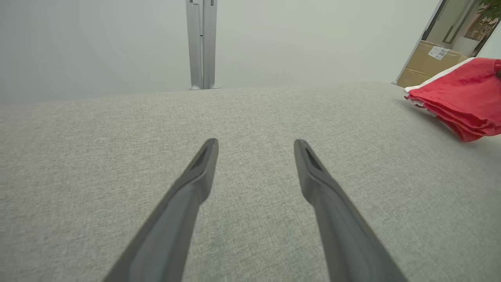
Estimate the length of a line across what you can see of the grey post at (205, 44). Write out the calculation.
Real size ≈ 7.5 cm
Edges: (188, 45), (215, 44)
Size in pixels = sqrt((215 - 188)^2 + (45 - 44)^2) = 27 px
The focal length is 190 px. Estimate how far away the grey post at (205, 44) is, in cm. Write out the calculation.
Depth = focal length * real size / size in pixels = 190 * 7.5 / 27 = 52.8 cm
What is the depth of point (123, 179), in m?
0.15
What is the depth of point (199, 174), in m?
0.08
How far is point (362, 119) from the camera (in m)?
0.29
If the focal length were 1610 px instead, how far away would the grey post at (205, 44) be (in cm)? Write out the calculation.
Depth = focal length * real size / size in pixels = 1610 * 7.5 / 27 = 447.2 cm
